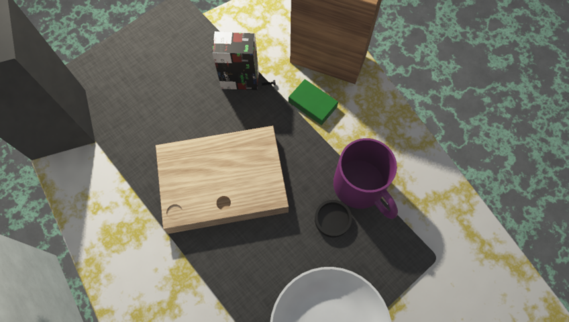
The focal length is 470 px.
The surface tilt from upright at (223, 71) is 0 deg.
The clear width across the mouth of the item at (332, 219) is 0.047 meters.
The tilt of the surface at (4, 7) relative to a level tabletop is 1 deg.
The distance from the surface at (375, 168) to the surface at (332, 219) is 0.107 meters.
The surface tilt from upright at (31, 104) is 0 deg.
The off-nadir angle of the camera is 21 deg.
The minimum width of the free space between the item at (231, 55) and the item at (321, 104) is 0.056 meters.
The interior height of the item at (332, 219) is 0.011 meters.
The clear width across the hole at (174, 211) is 0.023 meters.
